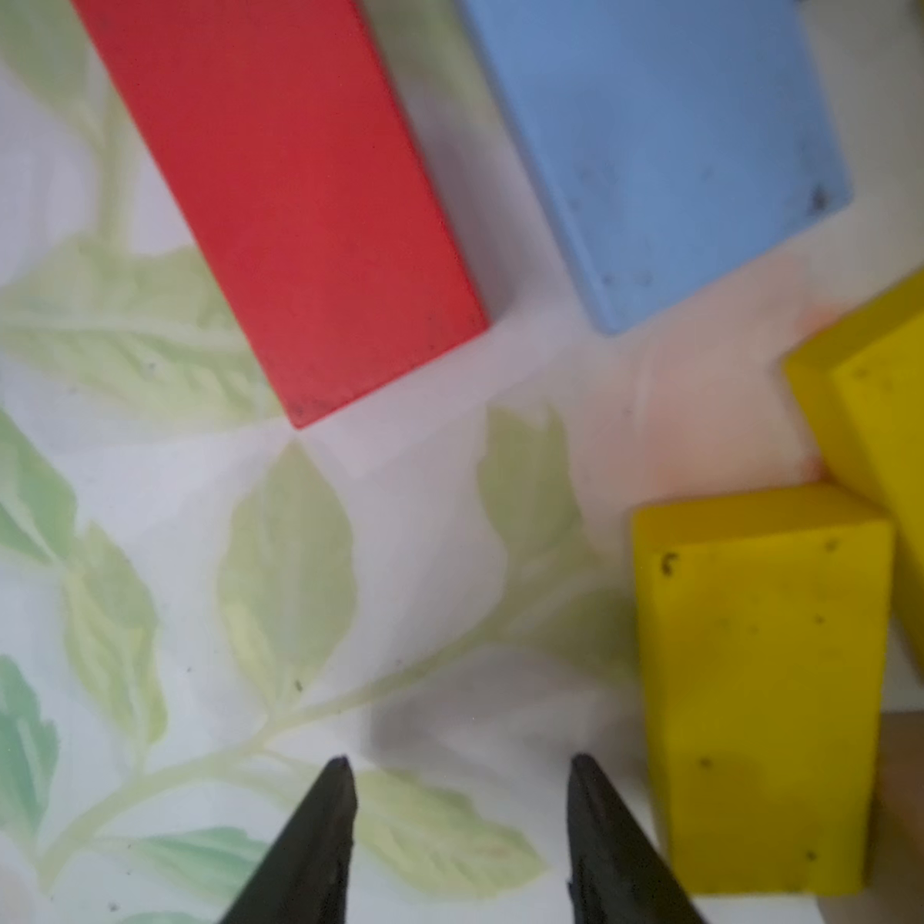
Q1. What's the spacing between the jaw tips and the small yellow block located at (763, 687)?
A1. The fingertips are 0.053 m from the small yellow block located at (763, 687).

